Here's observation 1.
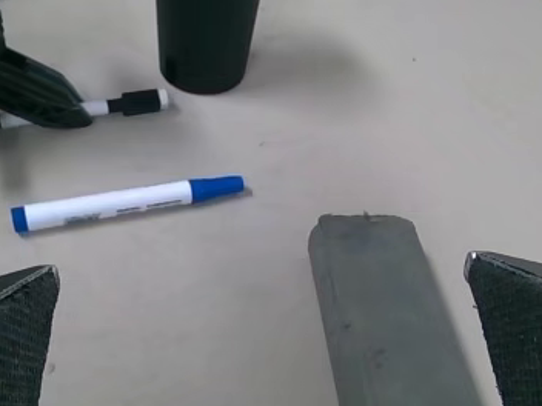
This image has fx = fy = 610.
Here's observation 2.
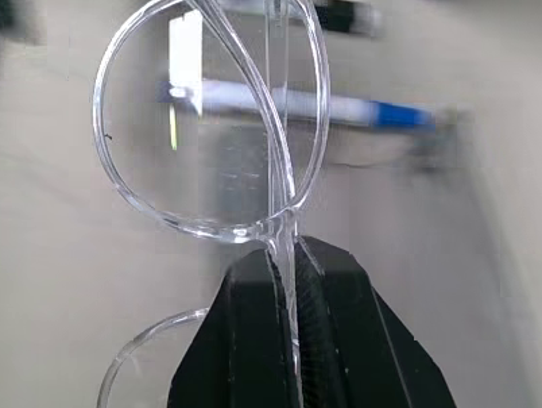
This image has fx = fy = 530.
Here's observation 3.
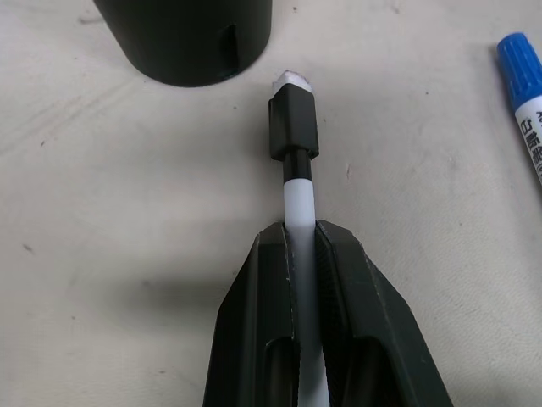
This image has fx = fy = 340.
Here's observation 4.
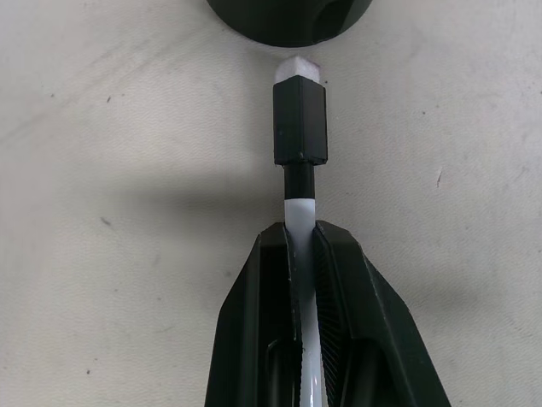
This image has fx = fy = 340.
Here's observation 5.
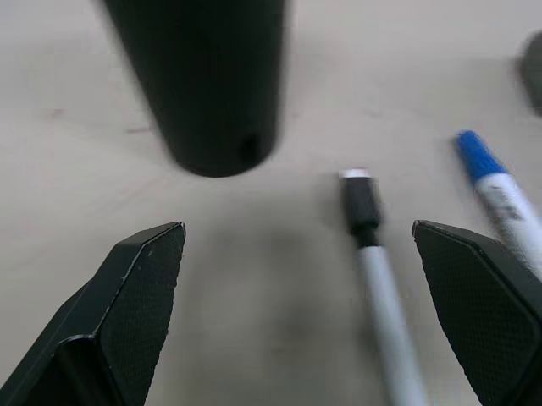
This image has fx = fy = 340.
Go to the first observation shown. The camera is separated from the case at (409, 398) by 246 millimeters.
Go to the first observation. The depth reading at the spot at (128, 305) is 285 millimeters.
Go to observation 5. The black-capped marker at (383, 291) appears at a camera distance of 113 millimeters.
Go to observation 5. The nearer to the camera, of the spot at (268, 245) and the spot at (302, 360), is the spot at (302, 360).
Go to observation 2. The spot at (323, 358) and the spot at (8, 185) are 195 millimeters apart.
